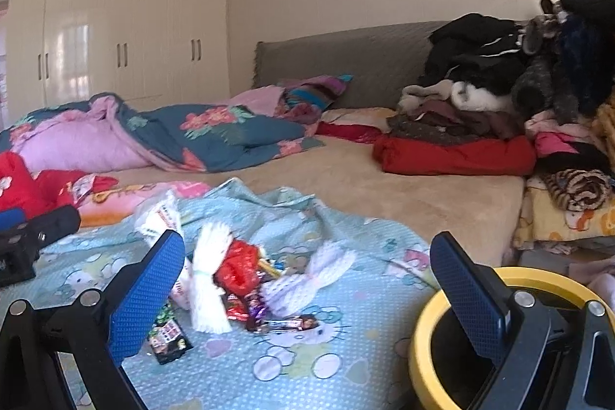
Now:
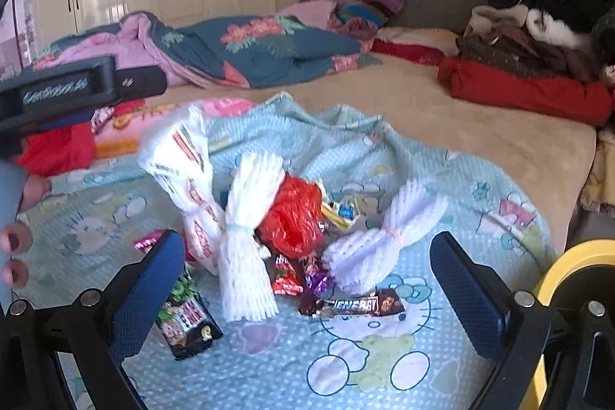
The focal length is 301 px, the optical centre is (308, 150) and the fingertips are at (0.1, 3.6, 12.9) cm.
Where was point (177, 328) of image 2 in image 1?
[161, 341]
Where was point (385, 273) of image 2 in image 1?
[305, 303]
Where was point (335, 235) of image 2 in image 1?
[269, 279]
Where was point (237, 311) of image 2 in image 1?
[202, 326]
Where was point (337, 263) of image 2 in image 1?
[270, 296]
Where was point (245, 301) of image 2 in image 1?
[208, 319]
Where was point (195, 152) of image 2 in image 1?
[171, 222]
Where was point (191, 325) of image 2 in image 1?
[171, 339]
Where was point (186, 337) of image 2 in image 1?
[167, 347]
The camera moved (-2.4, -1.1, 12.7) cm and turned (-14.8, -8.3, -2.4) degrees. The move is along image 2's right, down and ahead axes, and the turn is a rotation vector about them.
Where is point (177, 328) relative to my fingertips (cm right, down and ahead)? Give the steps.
Same point in image 1: (161, 341)
Lens distortion: too large to triangulate
Estimated depth ≈ 18.9 cm
Right of the camera ≈ -10.2 cm
Down from the camera ≈ 13.9 cm
From the fingertips = (right, down, depth) − fingertips = (-10.2, 13.9, 18.9) − (0.1, 3.6, 12.9) = (-10.3, 10.3, 6.0) cm
Between the fingers? no
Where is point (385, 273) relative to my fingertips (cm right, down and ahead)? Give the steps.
Same point in image 1: (305, 303)
Lens distortion: too large to triangulate
Estimated depth ≈ 22.5 cm
Right of the camera ≈ 6.3 cm
Down from the camera ≈ 10.0 cm
From the fingertips = (right, down, depth) − fingertips = (6.3, 10.0, 22.5) − (0.1, 3.6, 12.9) = (6.2, 6.4, 9.6) cm
Between the fingers? no
